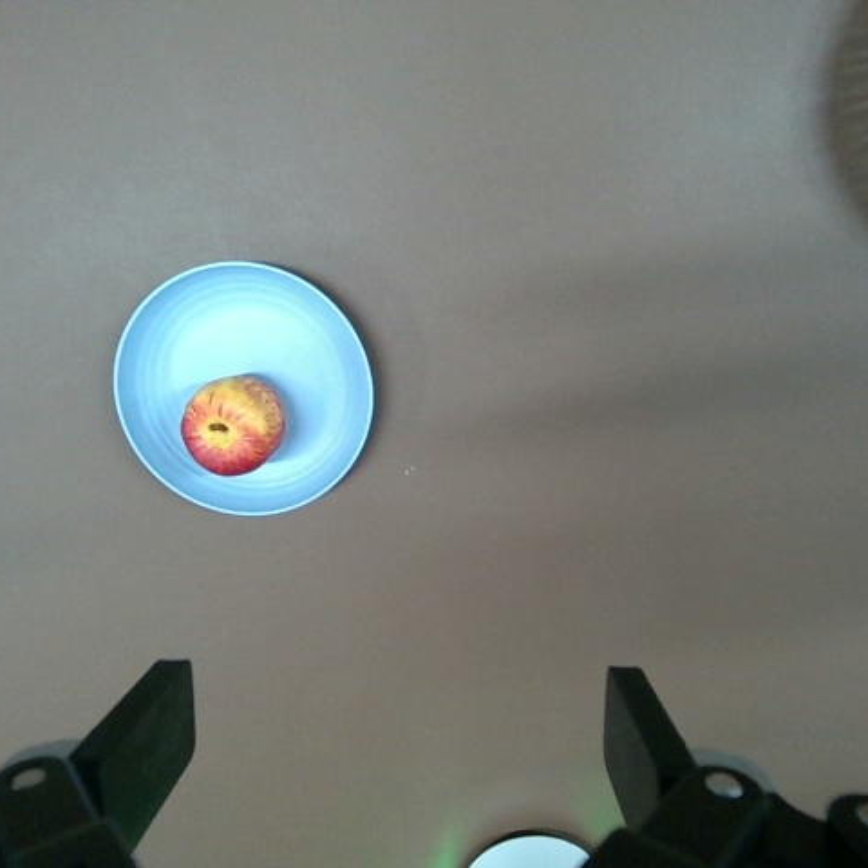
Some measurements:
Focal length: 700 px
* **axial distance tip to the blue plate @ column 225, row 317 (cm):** 39
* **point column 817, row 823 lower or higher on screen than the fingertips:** lower
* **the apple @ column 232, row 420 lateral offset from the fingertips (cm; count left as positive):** +14
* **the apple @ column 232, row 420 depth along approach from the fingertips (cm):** 35
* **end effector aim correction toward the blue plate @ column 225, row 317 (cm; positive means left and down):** (+16, -13)
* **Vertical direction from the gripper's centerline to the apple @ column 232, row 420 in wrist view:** up
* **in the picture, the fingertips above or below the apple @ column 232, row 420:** below
